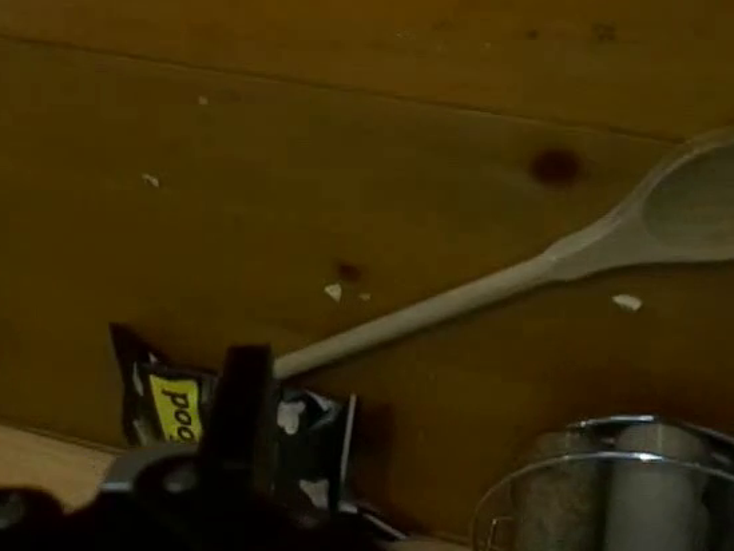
How much distance lies between the spot at pixel (274, 72) and the packet @ (174, 408), point to point? Give it in mm.
About 213 millimetres
is the packet @ (174, 408) nearer to camera compared to the spot at pixel (703, 502)
(Y/N)
N
Could you estimate how far the spot at pixel (717, 385) is from the camera? Give it in mm.
About 445 millimetres
how far behind the spot at pixel (274, 72), depth-wise, is the spot at pixel (277, 488)? Give it in mm.
About 103 millimetres
Can you tell how far the spot at pixel (419, 471) is from the camera? Give it in mm.
About 559 millimetres
What's the as-the-crow-flies distance from the spot at pixel (277, 488) to the spot at pixel (711, 154)? Give it in mm.
About 274 millimetres
